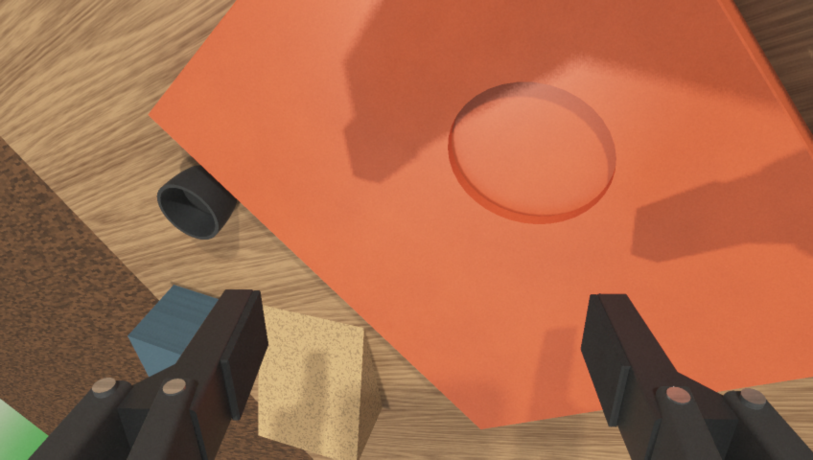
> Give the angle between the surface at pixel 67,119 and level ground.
0 deg.
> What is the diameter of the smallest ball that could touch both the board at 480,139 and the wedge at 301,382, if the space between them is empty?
3 cm.
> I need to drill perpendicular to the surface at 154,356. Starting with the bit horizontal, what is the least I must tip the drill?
90 deg.
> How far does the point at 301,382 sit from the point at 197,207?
11 cm.
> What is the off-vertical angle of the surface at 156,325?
0 deg.
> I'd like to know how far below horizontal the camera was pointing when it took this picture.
44 deg.
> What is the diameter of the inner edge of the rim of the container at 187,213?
3 cm.
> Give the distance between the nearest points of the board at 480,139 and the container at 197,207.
2 cm.
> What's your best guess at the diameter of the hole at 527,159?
5 cm.
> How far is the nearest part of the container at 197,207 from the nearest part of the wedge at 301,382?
6 cm.
